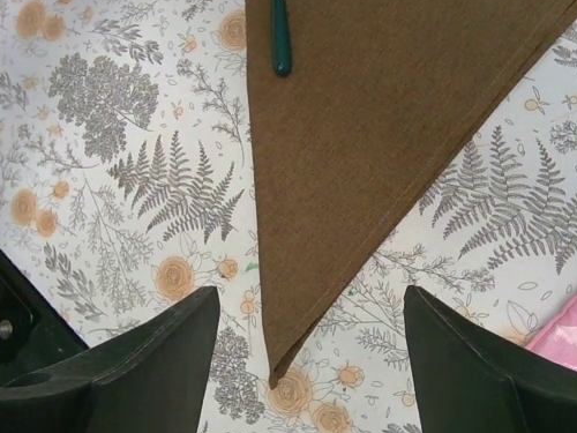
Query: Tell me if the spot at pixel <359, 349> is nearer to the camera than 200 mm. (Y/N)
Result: N.
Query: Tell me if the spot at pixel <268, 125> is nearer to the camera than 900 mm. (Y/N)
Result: Y.
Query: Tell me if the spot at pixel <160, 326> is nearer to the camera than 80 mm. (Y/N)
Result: N.
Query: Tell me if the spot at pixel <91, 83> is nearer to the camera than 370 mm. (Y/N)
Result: N.
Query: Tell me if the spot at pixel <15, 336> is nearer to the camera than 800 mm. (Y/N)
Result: Y.
